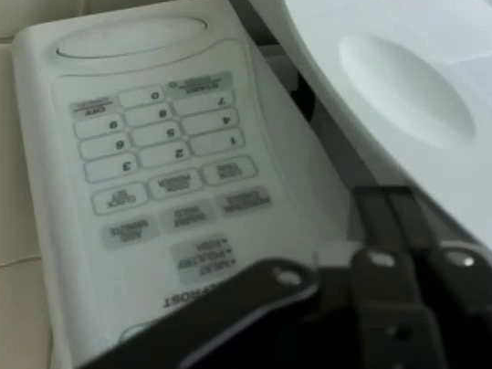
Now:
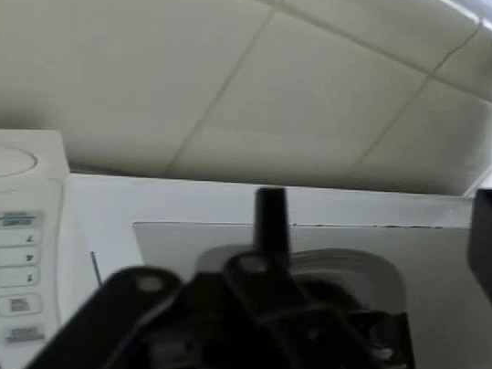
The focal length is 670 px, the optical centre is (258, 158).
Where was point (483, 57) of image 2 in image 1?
out of view
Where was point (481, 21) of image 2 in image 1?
out of view
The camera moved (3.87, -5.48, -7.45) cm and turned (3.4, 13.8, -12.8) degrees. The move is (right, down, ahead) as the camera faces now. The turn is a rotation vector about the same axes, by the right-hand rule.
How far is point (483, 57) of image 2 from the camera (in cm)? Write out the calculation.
In image 1: out of view, so can't triangulate
Depth ~ 50.8 cm
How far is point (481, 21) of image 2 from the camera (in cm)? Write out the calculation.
In image 1: out of view, so can't triangulate
Depth ~ 48.1 cm
